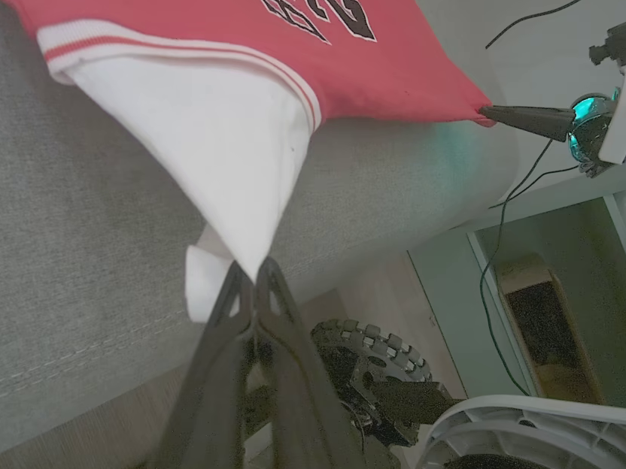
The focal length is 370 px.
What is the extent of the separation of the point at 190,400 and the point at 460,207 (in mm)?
460

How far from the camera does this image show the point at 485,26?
0.96 m

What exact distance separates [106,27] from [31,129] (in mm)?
59

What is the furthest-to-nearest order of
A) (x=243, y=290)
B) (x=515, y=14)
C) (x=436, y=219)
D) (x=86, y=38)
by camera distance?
(x=515, y=14)
(x=436, y=219)
(x=86, y=38)
(x=243, y=290)

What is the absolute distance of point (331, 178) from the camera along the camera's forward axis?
0.929ft

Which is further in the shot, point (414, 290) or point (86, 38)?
point (414, 290)

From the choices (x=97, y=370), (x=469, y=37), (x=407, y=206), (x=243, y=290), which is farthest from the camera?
(x=469, y=37)

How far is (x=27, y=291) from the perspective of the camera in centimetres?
13.7

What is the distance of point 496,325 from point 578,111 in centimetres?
63.6

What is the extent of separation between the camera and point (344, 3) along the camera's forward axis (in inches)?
12.37

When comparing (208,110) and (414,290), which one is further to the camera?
(414,290)

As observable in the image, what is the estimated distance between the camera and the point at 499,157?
1.902ft

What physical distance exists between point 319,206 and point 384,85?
0.340 feet

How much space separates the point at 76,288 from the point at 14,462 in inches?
14.87

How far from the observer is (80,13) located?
132 millimetres

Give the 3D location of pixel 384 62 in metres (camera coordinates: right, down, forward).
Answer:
(0.060, -0.147, 0.324)

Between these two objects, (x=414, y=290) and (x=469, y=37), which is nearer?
(x=469, y=37)

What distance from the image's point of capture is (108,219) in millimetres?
163

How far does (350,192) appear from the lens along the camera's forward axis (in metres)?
0.30

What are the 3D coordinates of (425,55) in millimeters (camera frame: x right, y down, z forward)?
(112, -181, 391)

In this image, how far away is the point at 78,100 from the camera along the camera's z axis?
0.16 m

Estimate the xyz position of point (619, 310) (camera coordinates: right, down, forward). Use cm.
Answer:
(61.8, 15.5, 82.1)

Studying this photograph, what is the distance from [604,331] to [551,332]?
0.09 meters
